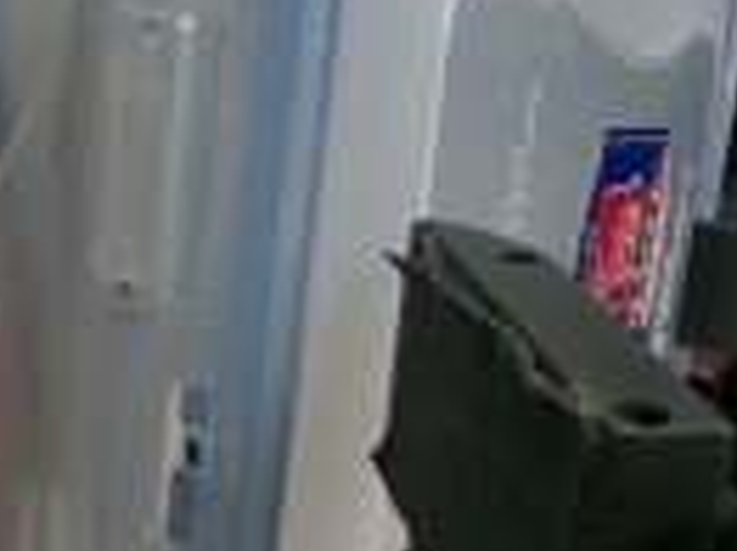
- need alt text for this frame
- A blurry close-up of a dark piece with two holes in front of pale, see-through plastic.
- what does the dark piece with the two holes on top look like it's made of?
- Maybe rubber or plastic
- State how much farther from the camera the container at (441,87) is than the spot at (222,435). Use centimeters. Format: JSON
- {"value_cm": 4}
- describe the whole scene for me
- This is a blurry close-up dominated by pale, translucent plastic with a bluish vertical band and a molded oblong shape on the left. A dark block with two holes and a ragged edge sits at the lower right, probably part of the gripper. Behind it is a blue and red label on the plastic.
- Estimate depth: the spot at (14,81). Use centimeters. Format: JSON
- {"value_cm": 11}
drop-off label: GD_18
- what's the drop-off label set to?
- GD_18
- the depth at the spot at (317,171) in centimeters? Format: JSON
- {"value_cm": 10}
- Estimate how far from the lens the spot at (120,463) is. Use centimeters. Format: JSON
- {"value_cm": 10}
